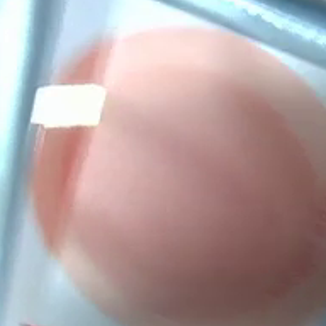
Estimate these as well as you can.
Please compute the straight-line distance between the surface at column 102, row 114 and the surface at column 282, row 139. Answer in inches. A rough figure will do. Digits only.
1

Please report the distance between the lens and the surface at column 112, row 102. Answer in inches. A rough figure will do. Digits only.
4

How far from the camera would you say the pale credit card near column 174, row 218 is, in inches? A rough figure will do. Digits only.
4

Camera distance of the surface at column 231, row 157, in inches? A rough figure will do. Digits only.
4

Distance between the pale credit card near column 174, row 218 and the surface at column 45, row 257 please
Answer in inches. A rough figure will do. Digits only.
1

For my depth test, please say which of the surface at column 45, row 257 and the surface at column 282, row 139 is the farther object.
surface at column 45, row 257

Looking at this photo, what's the depth of the surface at column 265, row 263, in inches? A rough figure will do. Digits only.
4

